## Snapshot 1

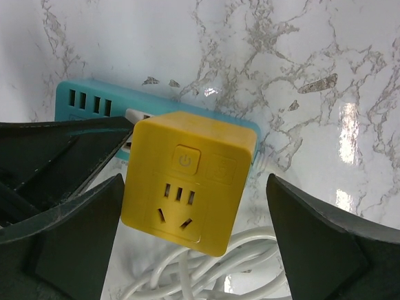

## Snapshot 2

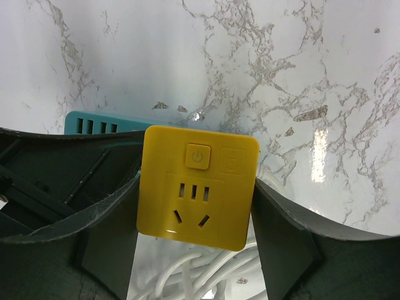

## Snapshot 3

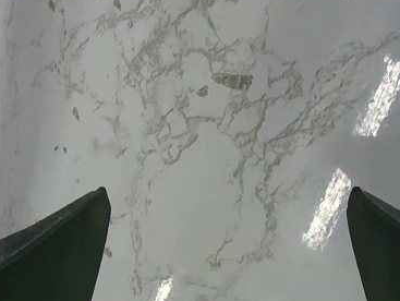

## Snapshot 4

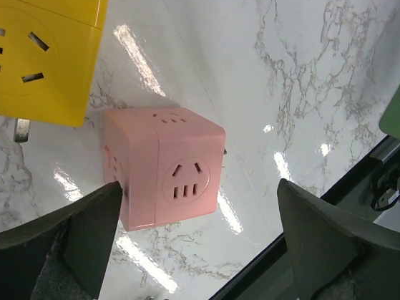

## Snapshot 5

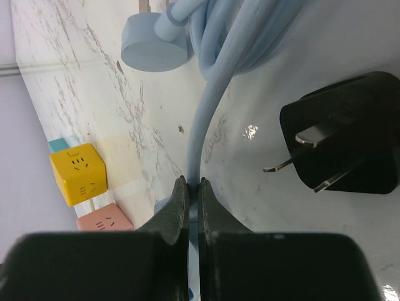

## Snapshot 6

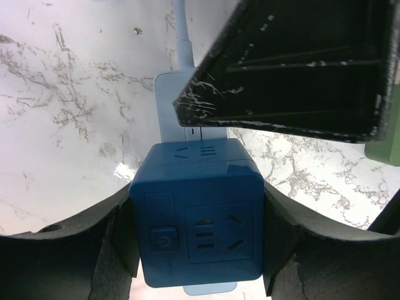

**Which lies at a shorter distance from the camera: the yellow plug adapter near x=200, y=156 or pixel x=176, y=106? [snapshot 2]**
The yellow plug adapter near x=200, y=156, I think.

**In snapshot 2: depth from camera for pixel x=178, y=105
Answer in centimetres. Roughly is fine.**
Maybe 21 centimeters.

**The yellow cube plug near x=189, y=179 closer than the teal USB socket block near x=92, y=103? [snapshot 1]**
Yes.

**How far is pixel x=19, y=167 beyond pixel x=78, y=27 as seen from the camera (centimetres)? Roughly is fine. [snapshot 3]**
by 9 centimeters

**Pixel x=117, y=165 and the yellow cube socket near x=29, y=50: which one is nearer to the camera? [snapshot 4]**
The yellow cube socket near x=29, y=50 is closer to the camera.

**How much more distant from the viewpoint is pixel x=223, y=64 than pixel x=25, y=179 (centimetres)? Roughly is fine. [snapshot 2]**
About 7 centimeters.

